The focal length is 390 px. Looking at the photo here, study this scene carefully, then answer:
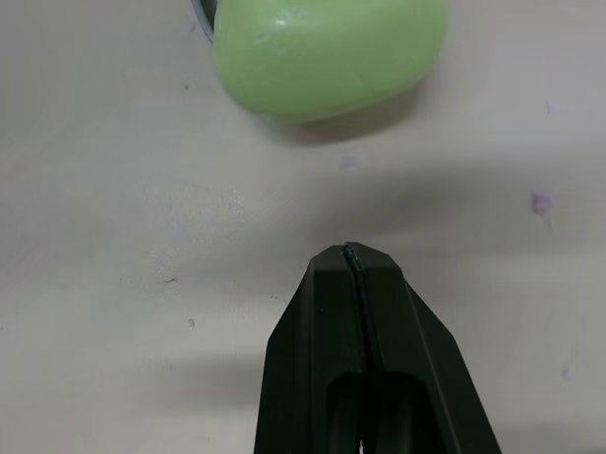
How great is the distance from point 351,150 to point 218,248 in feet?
0.154

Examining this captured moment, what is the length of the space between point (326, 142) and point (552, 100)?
65mm

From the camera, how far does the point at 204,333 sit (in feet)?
0.355

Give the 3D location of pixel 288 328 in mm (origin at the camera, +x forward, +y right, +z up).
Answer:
(68, -2, -18)

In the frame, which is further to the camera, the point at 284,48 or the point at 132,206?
the point at 132,206

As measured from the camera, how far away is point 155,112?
111mm

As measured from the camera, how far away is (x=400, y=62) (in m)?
0.079

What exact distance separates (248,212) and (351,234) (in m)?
0.030

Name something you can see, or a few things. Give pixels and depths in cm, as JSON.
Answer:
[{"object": "soap", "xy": [327, 47], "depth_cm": 7.5}]

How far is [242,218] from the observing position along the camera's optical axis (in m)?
0.110

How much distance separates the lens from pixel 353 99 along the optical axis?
8.4 cm

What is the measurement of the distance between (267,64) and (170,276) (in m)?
0.066

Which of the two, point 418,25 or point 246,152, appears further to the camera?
point 246,152

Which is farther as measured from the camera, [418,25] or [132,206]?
[132,206]

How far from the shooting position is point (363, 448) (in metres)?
0.061

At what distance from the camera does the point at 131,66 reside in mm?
110

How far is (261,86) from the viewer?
0.267 feet

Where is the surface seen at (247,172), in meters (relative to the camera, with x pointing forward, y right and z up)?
(0.111, -0.016, 0.016)
